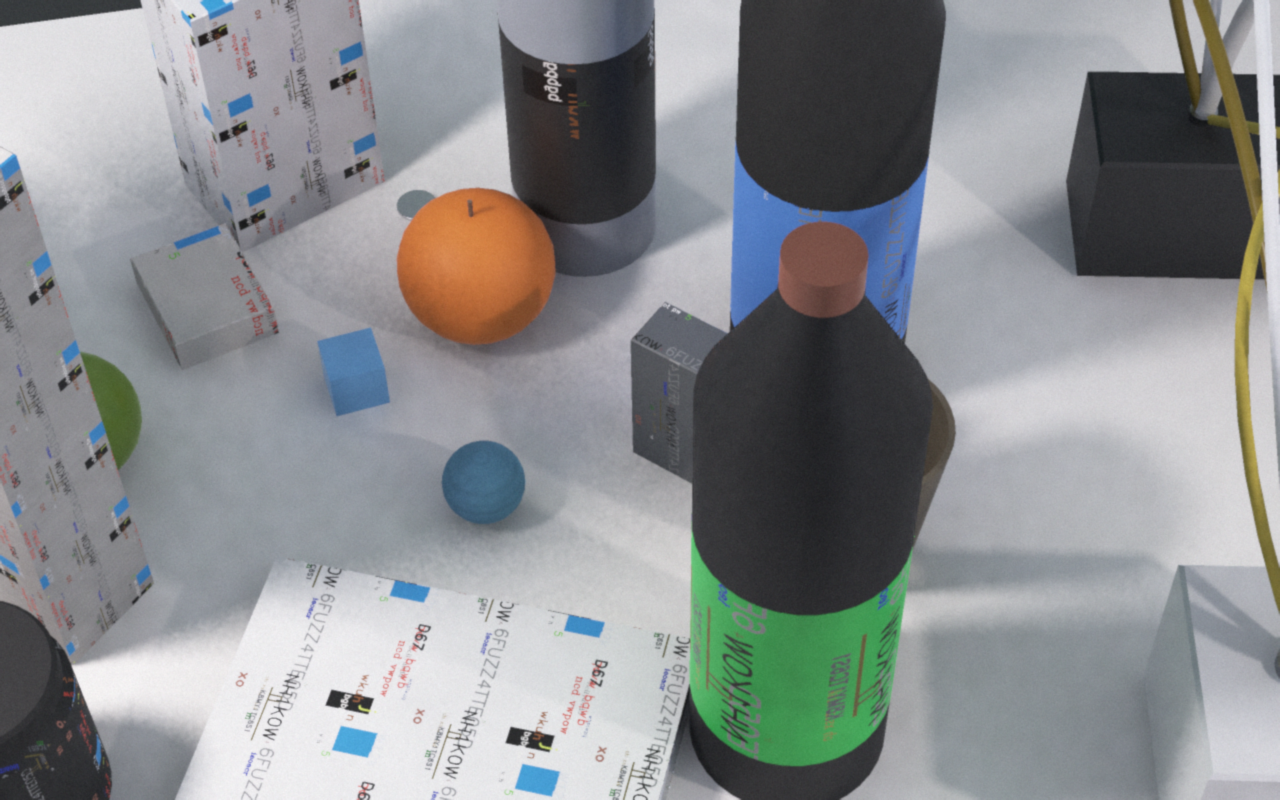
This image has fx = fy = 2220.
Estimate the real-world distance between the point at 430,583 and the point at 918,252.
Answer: 12.7 in
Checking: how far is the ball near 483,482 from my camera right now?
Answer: 40.9 in
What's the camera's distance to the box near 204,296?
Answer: 44.6 in
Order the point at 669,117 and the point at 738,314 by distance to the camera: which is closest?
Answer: the point at 738,314
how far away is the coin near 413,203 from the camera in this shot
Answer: 47.2 in
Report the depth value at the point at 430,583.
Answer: 41.2 in
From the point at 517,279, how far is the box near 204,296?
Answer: 6.6 in
